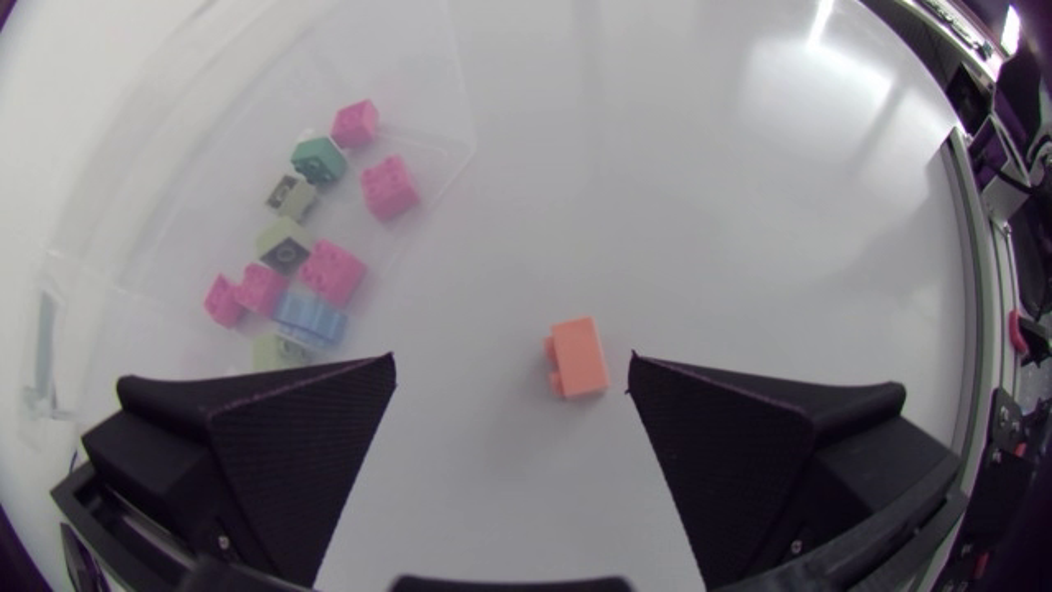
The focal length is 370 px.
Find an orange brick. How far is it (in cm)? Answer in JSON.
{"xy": [576, 357], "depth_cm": 14.9}
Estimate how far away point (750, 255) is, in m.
0.180
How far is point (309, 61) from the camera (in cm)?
38.3
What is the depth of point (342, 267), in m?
0.225
